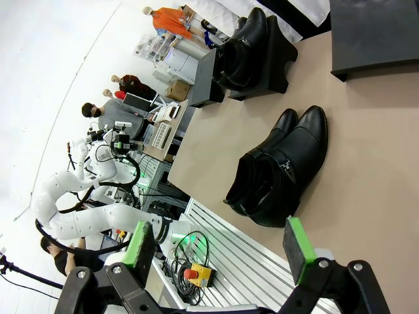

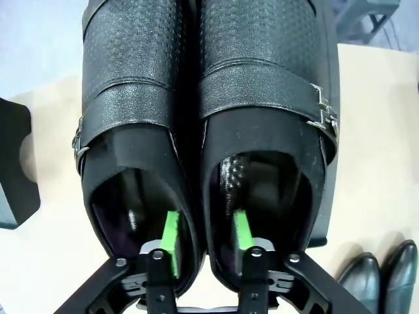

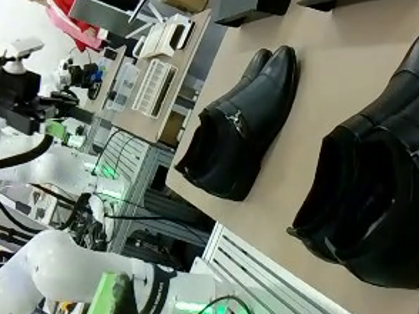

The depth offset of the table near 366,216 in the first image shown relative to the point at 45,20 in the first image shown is -314 cm.
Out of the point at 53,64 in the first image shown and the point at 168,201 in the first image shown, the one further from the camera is the point at 53,64 in the first image shown.
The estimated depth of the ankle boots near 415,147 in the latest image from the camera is 41 cm.
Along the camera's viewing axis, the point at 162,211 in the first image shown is 244 cm out.
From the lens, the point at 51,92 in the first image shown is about 386 cm away.
